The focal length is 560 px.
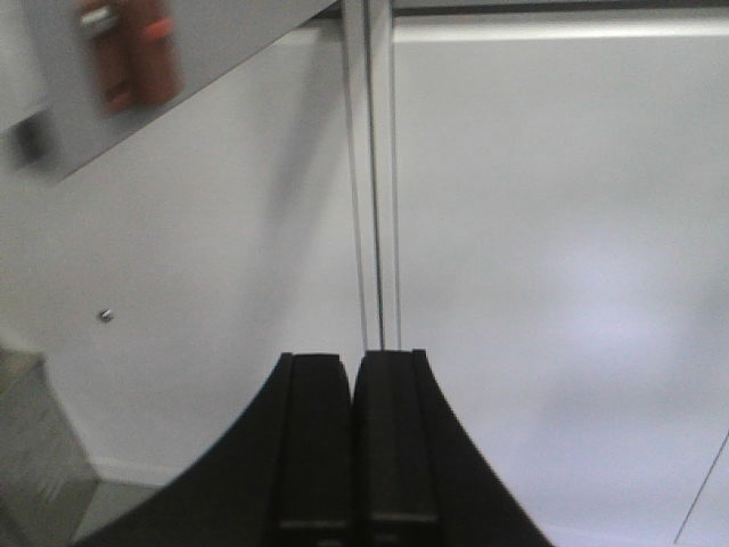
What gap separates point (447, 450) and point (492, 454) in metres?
0.786

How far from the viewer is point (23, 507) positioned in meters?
0.796

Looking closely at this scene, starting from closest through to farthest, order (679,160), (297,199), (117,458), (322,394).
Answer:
(322,394)
(679,160)
(297,199)
(117,458)

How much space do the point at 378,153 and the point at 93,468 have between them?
79.8cm

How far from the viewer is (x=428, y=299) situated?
0.679m

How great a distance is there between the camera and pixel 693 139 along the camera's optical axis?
0.509 m

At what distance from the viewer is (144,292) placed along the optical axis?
0.758m

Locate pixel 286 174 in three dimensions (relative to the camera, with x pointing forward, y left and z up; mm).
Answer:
(609, 71, 80)

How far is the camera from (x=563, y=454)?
2.557ft

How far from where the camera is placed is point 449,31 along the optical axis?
510mm

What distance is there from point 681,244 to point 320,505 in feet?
1.974

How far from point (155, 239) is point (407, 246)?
312mm

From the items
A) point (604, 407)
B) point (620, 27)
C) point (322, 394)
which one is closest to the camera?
point (322, 394)

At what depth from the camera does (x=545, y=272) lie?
0.624 m

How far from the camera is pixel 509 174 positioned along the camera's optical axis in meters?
0.565

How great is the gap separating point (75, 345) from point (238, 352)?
0.267m

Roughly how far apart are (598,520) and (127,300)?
756mm

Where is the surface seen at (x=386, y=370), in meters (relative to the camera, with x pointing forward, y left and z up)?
(0.103, -0.006, -0.022)

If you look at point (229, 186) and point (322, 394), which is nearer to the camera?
point (322, 394)

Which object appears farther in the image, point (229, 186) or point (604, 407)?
point (604, 407)

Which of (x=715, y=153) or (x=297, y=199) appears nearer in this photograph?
(x=715, y=153)

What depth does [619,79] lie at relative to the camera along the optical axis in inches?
19.46

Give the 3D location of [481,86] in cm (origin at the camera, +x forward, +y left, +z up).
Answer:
(52.2, -12.0, 15.0)
